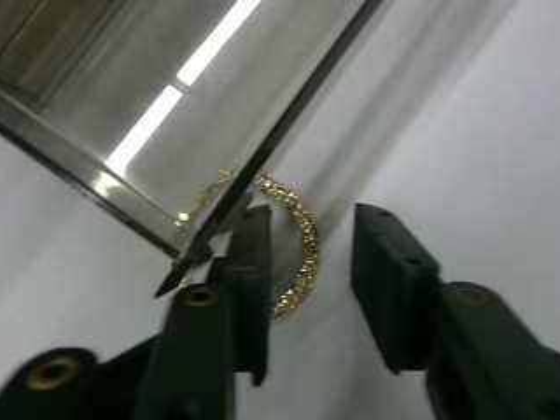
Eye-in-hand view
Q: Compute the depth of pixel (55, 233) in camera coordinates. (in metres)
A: 0.118
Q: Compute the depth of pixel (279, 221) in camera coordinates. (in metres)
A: 0.114
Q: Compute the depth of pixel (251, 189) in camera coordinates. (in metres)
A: 0.114
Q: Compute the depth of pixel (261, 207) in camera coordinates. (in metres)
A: 0.113
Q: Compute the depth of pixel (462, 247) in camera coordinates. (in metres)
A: 0.108
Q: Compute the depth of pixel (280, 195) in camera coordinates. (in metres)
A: 0.113
